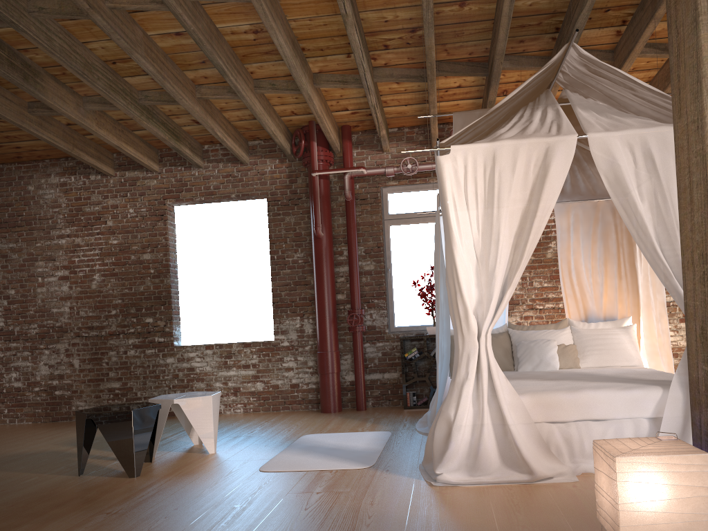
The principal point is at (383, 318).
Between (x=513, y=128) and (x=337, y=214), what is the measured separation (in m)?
3.73

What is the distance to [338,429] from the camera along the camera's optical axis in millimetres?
5951

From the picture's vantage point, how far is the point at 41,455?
5482mm

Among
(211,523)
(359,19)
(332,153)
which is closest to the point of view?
(211,523)

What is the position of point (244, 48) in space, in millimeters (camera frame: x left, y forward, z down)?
(1234, 5332, -2362)

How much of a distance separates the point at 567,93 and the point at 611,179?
94 centimetres

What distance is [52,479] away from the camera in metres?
4.50

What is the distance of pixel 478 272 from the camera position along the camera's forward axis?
3891 mm

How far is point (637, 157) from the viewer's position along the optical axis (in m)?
3.73

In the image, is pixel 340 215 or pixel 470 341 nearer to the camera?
pixel 470 341

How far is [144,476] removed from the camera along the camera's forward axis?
4412 mm

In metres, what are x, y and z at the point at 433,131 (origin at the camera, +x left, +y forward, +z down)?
(-0.53, 6.80, -2.09)

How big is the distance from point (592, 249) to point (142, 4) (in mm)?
4386

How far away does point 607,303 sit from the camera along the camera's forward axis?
232 inches

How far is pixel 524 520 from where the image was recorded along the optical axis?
298 cm

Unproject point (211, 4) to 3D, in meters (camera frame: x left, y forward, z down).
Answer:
(1.33, 4.66, -2.40)

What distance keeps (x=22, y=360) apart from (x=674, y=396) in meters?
7.65

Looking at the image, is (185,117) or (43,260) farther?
(43,260)

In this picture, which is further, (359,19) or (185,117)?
(185,117)

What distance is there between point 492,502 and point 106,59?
496cm

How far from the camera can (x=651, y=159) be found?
3704mm

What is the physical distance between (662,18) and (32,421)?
8339mm

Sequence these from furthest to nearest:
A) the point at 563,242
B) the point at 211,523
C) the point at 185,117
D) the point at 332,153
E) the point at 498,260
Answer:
the point at 332,153, the point at 185,117, the point at 563,242, the point at 498,260, the point at 211,523
